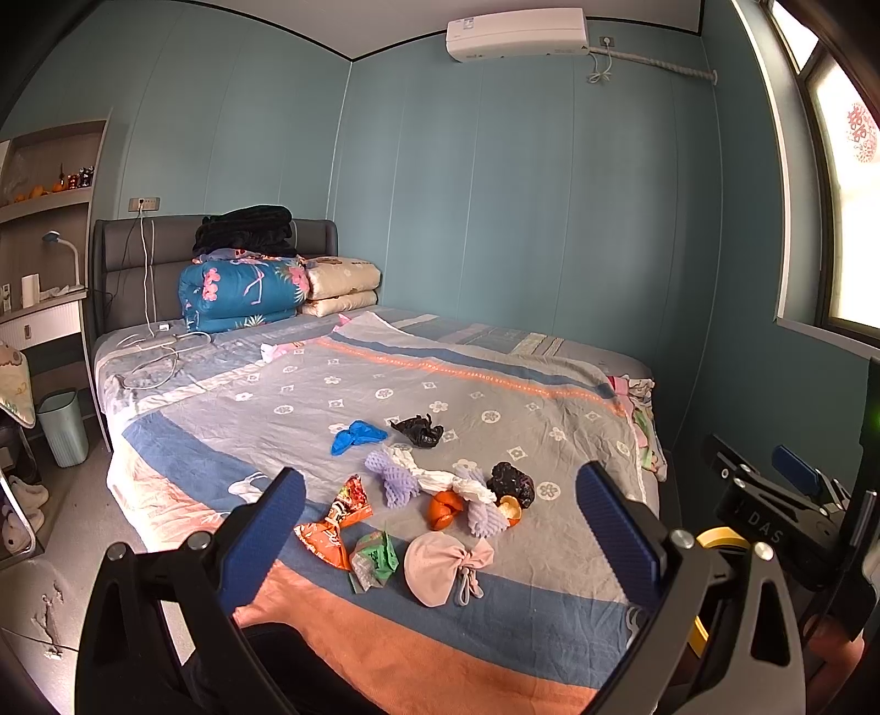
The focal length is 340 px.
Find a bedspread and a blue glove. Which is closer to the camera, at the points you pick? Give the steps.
Bedspread: pixel (495, 616), depth: about 30.8 cm
Blue glove: pixel (358, 435), depth: about 65.7 cm
Comparison: 30.8 < 65.7
Closer: bedspread
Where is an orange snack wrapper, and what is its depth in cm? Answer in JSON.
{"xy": [336, 523], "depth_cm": 38.3}
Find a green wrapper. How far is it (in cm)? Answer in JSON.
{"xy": [374, 559], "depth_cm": 34.7}
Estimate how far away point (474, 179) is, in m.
1.816
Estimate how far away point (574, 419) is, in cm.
76.5
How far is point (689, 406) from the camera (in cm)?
146.3
